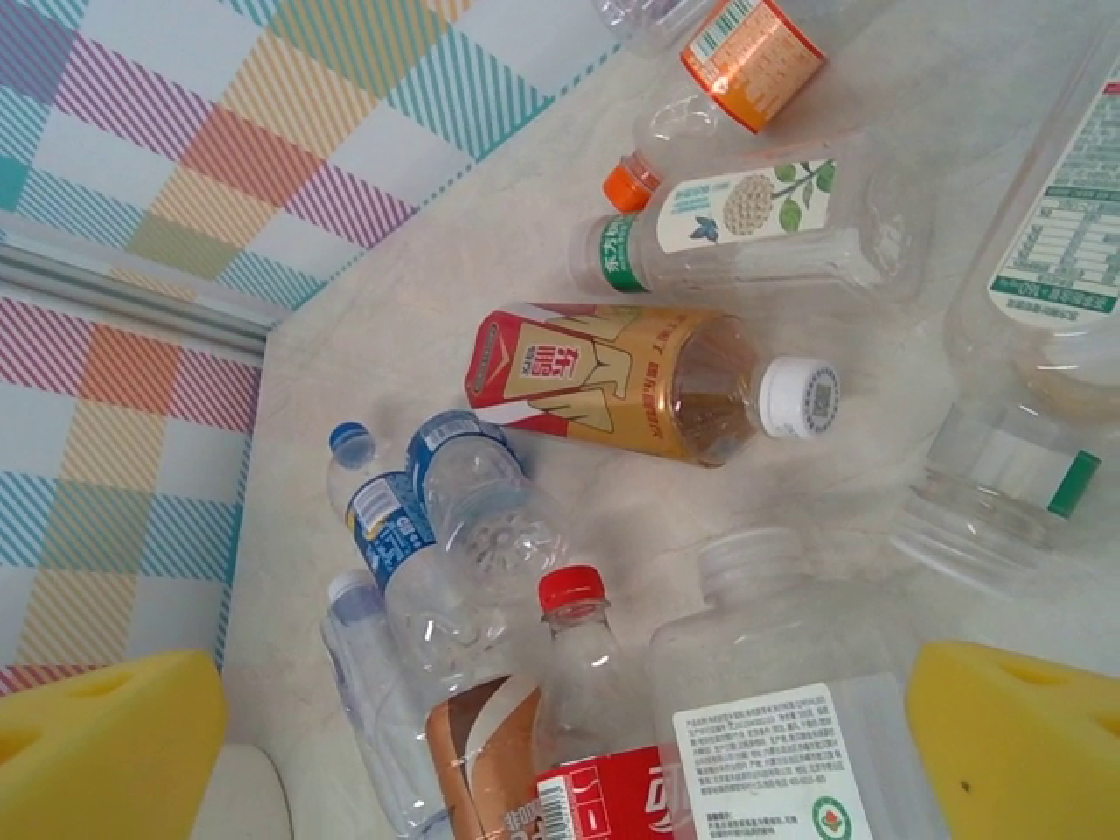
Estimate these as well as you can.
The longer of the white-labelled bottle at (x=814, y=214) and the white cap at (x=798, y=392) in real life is the white-labelled bottle.
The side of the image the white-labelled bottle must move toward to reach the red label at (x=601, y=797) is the left.
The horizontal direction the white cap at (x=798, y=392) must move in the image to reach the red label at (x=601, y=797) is left.
